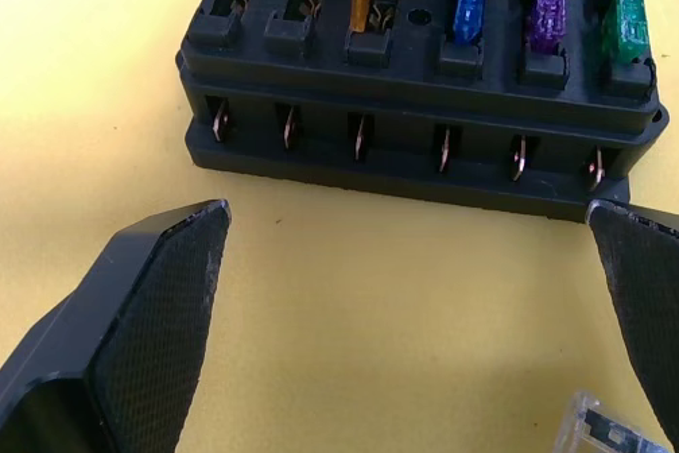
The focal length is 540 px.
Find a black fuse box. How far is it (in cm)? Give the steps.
Pixel: (390, 109)
Edge pixels: (180, 52), (659, 104)
Size in the image = √((659 − 180)² + (104 − 52)²) = 482 px
Real size ≈ 9.1 cm
Depth = focal length × real size / size in the image = 540 × 9.1 / 482 = 10.2 cm
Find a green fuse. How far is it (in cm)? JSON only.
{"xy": [625, 28], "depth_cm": 9.8}
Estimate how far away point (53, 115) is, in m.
0.132
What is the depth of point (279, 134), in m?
0.118
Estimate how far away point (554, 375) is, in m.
0.098
